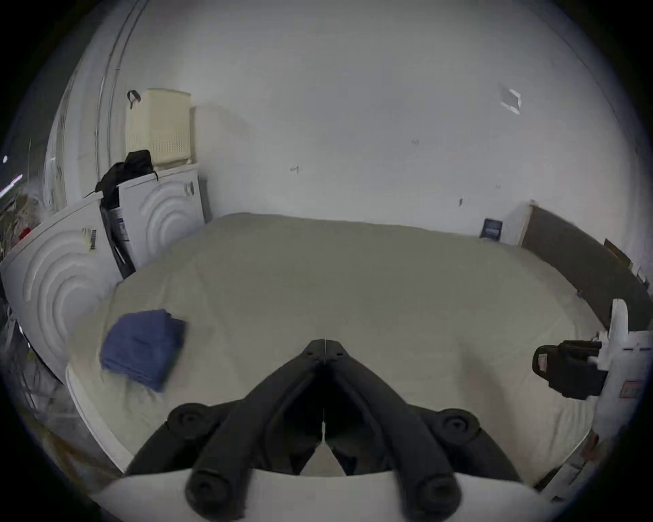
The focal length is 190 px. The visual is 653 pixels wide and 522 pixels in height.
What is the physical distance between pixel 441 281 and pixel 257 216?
94.3 cm

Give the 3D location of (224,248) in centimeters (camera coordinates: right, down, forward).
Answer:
(-38.8, -4.9, 66.3)

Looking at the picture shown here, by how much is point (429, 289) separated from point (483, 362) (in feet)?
0.82

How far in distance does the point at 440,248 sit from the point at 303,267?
591 millimetres

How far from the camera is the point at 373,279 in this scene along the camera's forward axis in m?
0.52

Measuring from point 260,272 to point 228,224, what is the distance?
54.7 cm

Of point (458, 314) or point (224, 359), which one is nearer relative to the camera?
point (224, 359)

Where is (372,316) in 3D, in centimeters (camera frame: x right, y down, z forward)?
(9.9, 11.8, 40.0)

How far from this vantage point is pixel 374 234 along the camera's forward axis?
2.758ft

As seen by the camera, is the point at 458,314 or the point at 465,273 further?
the point at 465,273

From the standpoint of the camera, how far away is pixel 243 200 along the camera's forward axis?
1100mm

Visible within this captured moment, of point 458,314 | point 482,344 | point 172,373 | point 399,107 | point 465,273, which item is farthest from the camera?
point 399,107

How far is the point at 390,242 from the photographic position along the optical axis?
77.0 cm

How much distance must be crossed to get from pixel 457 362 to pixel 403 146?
0.98 m

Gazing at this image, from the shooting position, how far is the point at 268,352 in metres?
0.31

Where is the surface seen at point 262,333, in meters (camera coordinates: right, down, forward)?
(-0.125, 0.141, 0.347)

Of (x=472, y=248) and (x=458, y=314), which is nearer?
(x=458, y=314)

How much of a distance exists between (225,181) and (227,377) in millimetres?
1160

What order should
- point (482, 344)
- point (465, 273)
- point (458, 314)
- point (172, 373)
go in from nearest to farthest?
point (172, 373) < point (482, 344) < point (458, 314) < point (465, 273)

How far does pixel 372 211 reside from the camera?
103.4 cm

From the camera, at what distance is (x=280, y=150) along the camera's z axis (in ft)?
3.05

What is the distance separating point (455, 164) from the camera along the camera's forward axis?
828 millimetres

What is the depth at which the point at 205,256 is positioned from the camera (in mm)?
606
